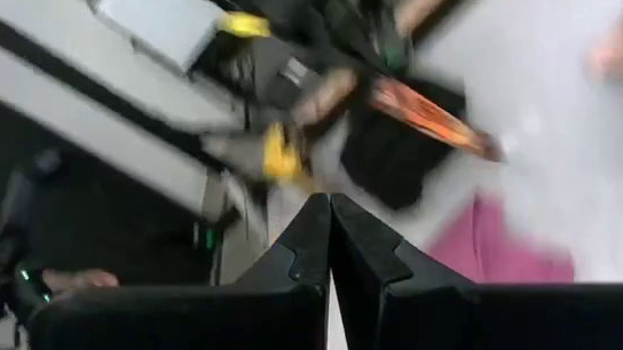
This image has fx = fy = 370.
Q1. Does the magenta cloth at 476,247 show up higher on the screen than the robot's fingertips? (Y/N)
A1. N.

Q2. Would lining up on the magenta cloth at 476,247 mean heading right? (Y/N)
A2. Y

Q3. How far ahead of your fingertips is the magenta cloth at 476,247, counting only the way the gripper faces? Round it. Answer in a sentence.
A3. The fingertips would come level with the magenta cloth at 476,247 after a forward move of 8 in.

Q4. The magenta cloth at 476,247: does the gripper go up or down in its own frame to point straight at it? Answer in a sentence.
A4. For pointing at the magenta cloth at 476,247, the required vertical shift in the gripper's frame is down.

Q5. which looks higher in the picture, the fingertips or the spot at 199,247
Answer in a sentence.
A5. The fingertips are higher in the picture.

